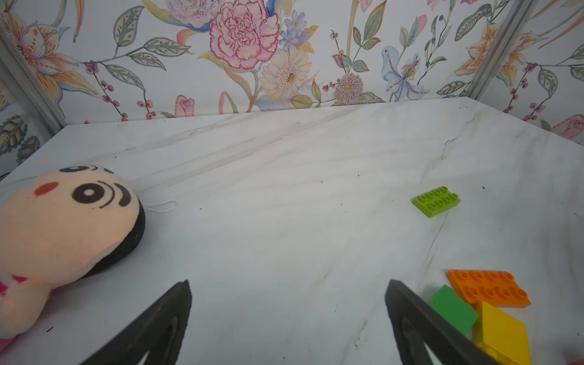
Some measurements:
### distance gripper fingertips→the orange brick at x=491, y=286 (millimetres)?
The gap between the jaw tips and the orange brick at x=491, y=286 is about 244 millimetres.

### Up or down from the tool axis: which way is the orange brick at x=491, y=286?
In gripper coordinates, the vertical direction toward the orange brick at x=491, y=286 is down.

